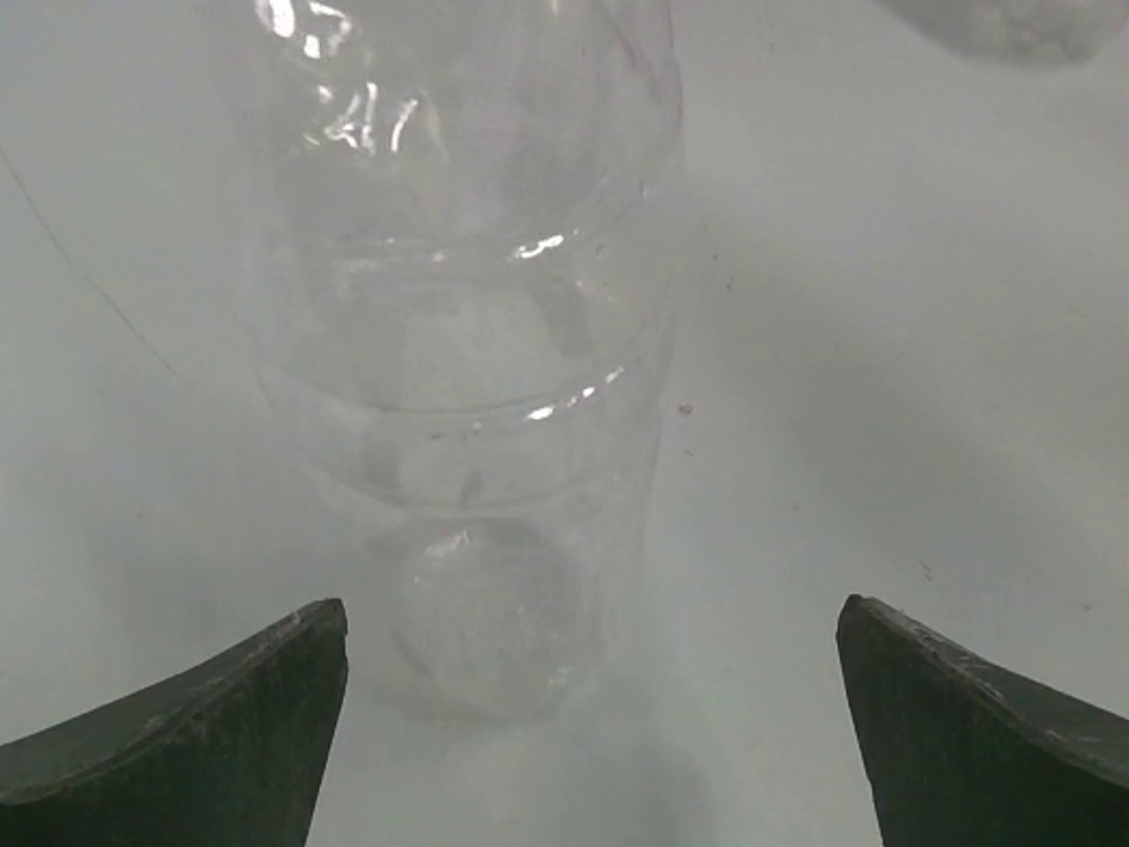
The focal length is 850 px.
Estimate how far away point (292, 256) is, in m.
0.30
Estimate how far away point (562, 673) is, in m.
0.22
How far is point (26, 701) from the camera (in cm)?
21.0
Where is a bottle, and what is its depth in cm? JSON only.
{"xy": [458, 221], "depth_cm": 30.9}
